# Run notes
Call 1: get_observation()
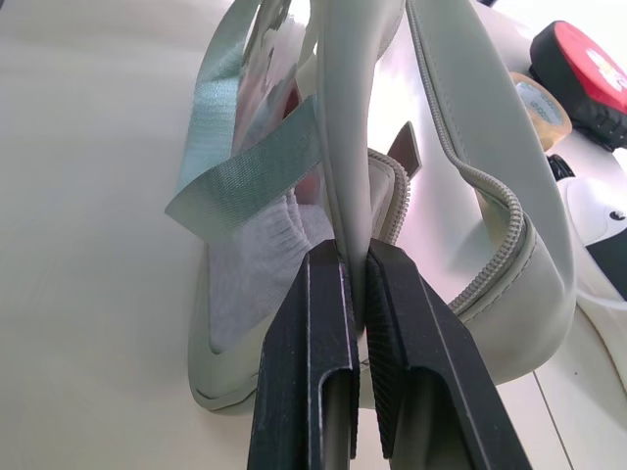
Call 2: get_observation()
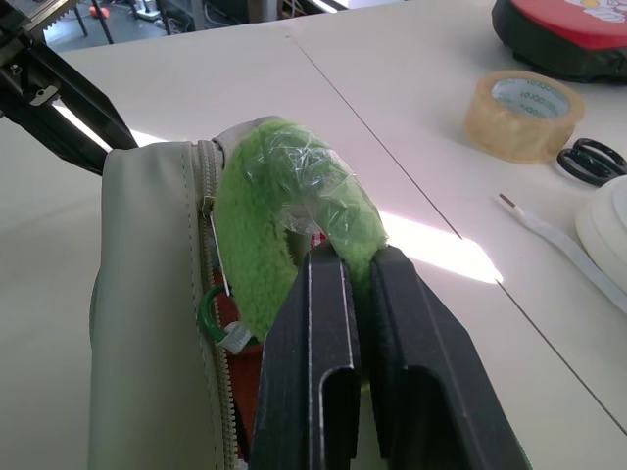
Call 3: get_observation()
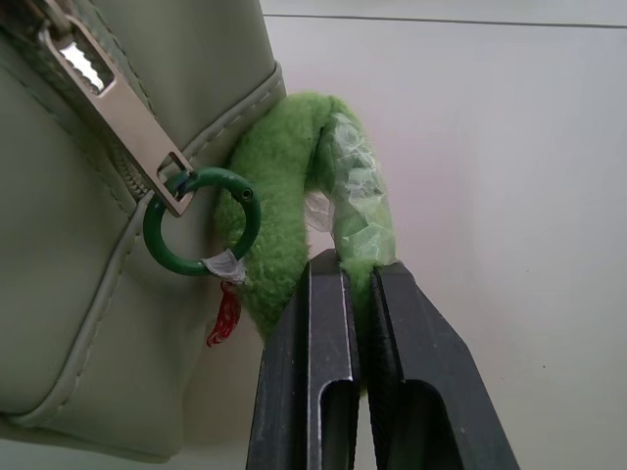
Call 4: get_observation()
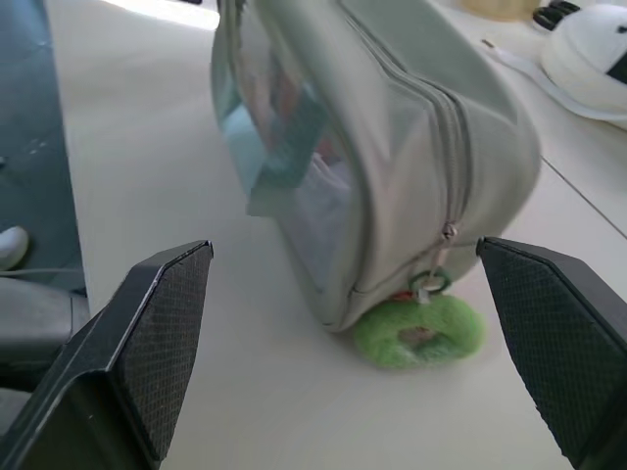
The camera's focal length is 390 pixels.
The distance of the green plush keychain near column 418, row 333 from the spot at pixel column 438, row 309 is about 0.02 m.
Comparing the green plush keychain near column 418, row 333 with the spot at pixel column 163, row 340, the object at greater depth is the green plush keychain near column 418, row 333.
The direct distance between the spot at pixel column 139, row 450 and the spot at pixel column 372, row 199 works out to 0.11 m.
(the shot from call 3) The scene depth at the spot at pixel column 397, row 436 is 0.06 m.
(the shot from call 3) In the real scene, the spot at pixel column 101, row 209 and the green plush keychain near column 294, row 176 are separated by 0.04 m, point to point.
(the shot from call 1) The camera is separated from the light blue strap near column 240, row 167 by 0.11 m.
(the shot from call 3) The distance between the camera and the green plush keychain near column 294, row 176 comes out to 0.10 m.
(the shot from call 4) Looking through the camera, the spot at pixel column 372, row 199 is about 0.14 m away.
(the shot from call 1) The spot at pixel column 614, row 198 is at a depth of 0.36 m.
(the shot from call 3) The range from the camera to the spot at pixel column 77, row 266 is 0.07 m.
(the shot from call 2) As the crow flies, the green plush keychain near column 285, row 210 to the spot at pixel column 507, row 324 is 0.23 m.
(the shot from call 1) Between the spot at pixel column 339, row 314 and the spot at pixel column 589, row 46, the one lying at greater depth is the spot at pixel column 589, row 46.
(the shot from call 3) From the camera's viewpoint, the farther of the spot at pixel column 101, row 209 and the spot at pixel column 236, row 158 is the spot at pixel column 236, row 158.
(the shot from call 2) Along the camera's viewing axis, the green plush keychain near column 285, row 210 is 0.10 m out.
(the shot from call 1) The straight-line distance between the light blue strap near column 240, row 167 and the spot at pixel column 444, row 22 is 0.09 m.
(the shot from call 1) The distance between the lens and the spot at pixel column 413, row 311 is 0.07 m.
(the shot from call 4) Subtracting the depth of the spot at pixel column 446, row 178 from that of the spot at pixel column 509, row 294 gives -0.07 m.
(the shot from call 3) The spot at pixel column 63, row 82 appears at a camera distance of 0.06 m.
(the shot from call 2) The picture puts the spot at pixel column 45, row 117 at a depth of 0.16 m.
